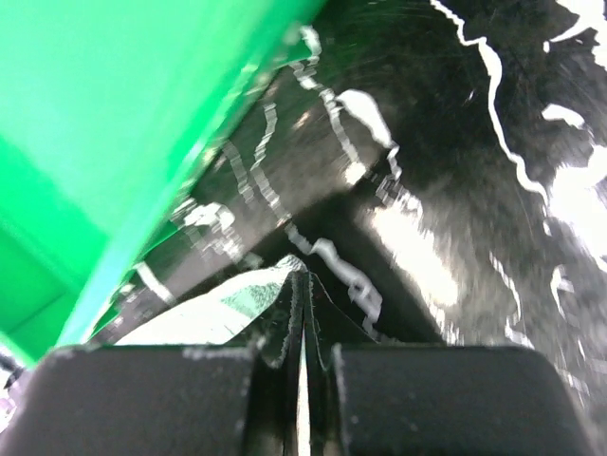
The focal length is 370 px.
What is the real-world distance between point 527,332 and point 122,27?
22.6 cm

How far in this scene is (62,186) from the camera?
9.77 inches

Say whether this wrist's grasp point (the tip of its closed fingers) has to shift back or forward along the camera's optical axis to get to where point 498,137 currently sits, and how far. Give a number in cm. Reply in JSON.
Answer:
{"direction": "back", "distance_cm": 2.2}

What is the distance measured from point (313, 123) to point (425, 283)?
0.088 metres

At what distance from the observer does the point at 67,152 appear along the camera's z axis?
8.94 inches

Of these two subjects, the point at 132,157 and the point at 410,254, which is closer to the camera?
the point at 410,254

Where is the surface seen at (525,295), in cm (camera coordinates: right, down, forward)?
(9.1, 2.7, 15.3)

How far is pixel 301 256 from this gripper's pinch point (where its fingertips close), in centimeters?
4.5

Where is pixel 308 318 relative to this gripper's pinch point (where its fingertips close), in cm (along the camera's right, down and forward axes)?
(0.2, 0.3, -5.4)

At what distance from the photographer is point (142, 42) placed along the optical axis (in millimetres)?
165

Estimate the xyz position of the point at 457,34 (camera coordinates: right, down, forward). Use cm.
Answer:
(4.8, -6.3, 11.7)

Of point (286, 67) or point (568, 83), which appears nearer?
point (568, 83)

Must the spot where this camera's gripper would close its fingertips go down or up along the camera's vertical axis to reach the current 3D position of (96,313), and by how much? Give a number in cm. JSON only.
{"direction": "down", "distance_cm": 2.1}

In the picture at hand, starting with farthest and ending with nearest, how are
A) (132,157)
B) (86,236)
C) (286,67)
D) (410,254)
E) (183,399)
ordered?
(86,236)
(132,157)
(410,254)
(286,67)
(183,399)

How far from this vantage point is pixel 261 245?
0.202 metres

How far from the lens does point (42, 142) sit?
232 millimetres

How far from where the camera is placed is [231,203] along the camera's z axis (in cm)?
19.4

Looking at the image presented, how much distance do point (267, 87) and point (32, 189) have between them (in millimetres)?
216

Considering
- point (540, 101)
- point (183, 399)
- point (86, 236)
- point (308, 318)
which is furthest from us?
point (86, 236)

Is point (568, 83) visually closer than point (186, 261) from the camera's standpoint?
Yes

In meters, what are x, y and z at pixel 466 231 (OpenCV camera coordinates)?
(0.064, 0.000, 0.150)

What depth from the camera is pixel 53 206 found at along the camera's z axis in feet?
0.870

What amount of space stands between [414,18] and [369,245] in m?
0.093

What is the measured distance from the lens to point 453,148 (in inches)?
5.33

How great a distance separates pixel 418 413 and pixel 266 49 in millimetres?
85

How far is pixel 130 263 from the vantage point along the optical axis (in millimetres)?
149

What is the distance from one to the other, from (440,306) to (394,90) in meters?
0.100
